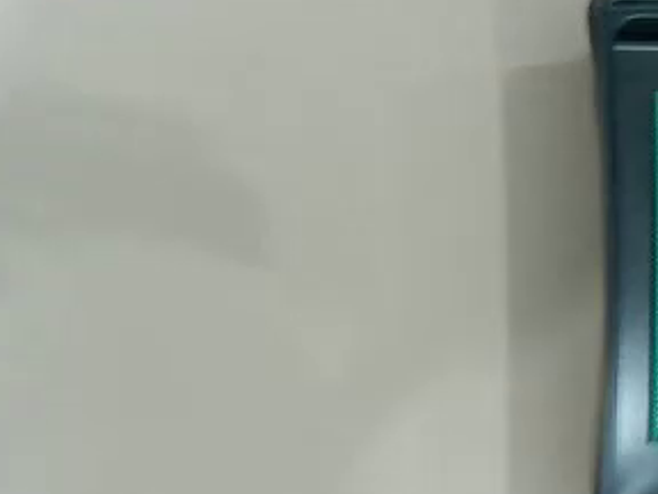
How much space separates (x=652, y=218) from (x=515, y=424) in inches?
3.19

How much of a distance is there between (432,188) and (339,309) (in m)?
0.047

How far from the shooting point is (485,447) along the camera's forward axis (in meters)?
0.262

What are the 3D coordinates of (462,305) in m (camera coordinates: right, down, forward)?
(0.042, 0.018, 0.255)

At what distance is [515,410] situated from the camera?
0.854 ft

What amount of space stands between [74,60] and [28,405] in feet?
0.368

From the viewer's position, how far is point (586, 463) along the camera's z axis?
263 millimetres

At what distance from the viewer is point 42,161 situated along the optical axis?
24.8cm

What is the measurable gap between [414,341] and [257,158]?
0.075 m

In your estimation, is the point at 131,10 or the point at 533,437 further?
the point at 533,437

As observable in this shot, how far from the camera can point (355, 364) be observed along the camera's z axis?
25.8cm

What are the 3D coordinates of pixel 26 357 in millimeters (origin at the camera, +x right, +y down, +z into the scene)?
(-100, 35, 257)

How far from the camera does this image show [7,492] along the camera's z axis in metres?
0.263

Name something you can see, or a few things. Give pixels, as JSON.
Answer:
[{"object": "tray", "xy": [606, 298]}]

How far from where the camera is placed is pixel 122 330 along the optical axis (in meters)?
0.255

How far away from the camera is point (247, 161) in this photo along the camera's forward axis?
248 mm
